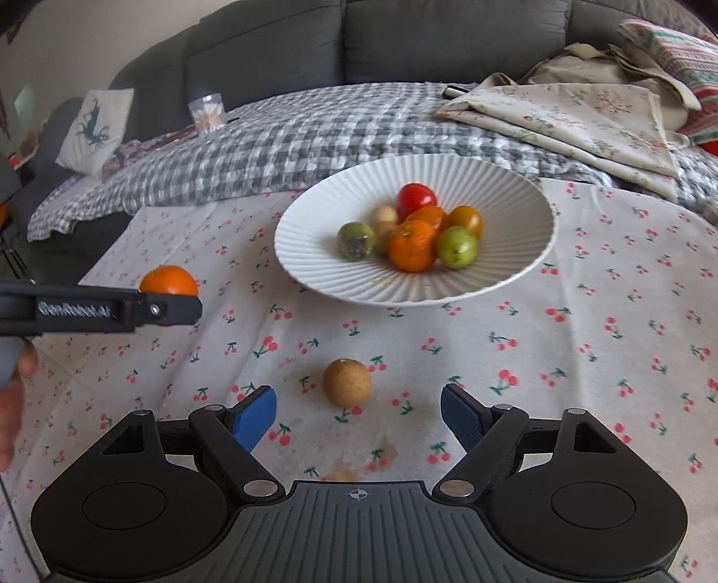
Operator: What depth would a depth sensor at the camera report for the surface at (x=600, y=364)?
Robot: 6.5in
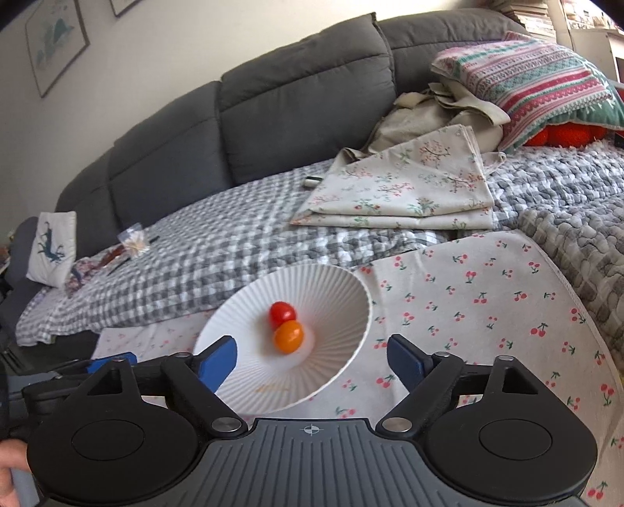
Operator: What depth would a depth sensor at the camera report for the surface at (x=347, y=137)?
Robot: 29.6in
